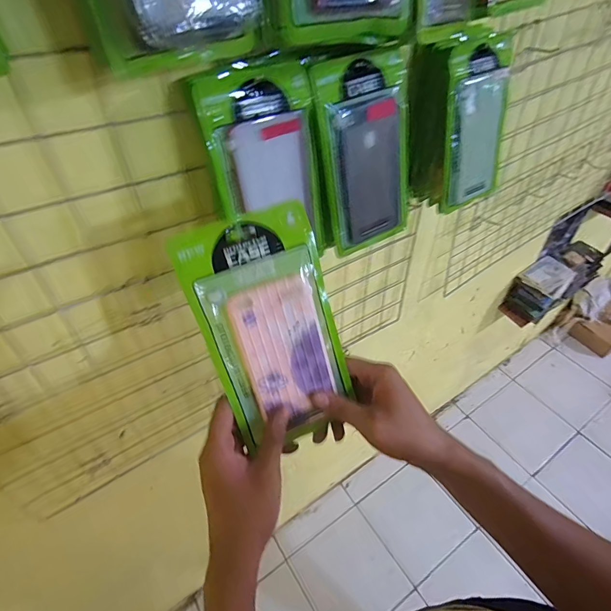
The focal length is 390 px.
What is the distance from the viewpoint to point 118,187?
39.0 centimetres

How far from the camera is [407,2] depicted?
0.318 meters

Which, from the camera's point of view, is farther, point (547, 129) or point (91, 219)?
point (547, 129)

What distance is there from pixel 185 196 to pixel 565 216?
112.0 centimetres

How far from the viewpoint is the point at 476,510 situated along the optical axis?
0.353 metres

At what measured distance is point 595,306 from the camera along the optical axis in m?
1.789

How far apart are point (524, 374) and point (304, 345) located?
66.43 inches

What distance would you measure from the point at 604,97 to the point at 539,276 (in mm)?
494

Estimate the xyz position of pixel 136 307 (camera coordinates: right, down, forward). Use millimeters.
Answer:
(-205, 2, 470)

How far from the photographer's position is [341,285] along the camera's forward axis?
27.02 inches

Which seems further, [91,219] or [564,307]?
[564,307]

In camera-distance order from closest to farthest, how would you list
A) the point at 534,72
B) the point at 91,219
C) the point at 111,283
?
the point at 91,219
the point at 111,283
the point at 534,72

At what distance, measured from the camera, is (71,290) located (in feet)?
1.381

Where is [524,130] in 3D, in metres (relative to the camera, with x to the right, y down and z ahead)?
(0.408, -0.326, 0.722)

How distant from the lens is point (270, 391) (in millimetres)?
341

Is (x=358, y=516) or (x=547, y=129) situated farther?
(x=358, y=516)

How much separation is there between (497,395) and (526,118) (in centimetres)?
125.8

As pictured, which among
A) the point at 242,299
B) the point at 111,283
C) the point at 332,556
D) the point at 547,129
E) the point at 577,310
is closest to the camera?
the point at 242,299

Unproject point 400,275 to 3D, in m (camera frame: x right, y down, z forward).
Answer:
(0.195, -0.062, 0.794)

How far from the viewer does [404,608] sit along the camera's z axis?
1175 millimetres

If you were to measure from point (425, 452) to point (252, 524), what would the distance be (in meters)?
0.154

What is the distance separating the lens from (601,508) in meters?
1.356

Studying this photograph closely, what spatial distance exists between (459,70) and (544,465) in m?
1.507
